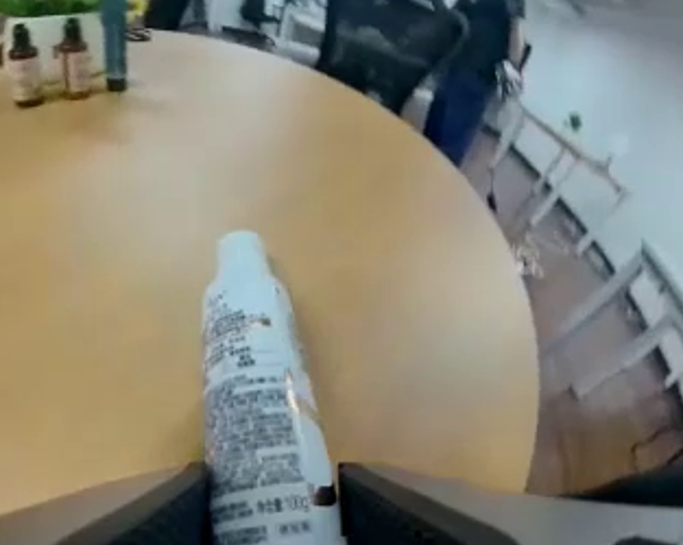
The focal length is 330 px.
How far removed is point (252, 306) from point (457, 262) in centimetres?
21.0

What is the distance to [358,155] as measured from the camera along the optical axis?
0.378 metres

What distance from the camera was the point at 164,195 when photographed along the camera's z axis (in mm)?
203

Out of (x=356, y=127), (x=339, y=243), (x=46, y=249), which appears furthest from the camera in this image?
(x=356, y=127)

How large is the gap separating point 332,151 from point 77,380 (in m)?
0.328

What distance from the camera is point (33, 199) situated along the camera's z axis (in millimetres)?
152

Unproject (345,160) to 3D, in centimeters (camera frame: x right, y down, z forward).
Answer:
(0.7, -12.2, 35.4)

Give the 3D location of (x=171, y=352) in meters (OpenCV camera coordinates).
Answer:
(-0.076, 0.036, 0.132)

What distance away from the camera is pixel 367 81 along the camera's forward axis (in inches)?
45.28

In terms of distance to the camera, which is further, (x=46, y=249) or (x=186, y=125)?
(x=186, y=125)

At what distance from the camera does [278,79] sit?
1.679 feet

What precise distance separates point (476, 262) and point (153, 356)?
11.04 inches

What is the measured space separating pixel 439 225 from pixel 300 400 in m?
0.260

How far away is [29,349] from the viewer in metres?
0.099

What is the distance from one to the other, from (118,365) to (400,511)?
121mm

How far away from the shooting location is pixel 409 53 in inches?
42.20

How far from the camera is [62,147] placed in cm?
19.6

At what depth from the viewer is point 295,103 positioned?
0.442 metres

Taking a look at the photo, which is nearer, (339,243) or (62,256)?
(62,256)

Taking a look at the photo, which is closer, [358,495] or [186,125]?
[358,495]

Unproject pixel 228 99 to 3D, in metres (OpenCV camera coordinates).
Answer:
(-0.133, -0.221, 0.372)

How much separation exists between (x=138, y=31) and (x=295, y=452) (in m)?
0.756

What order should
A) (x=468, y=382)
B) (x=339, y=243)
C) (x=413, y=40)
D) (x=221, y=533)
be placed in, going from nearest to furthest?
(x=221, y=533), (x=468, y=382), (x=339, y=243), (x=413, y=40)
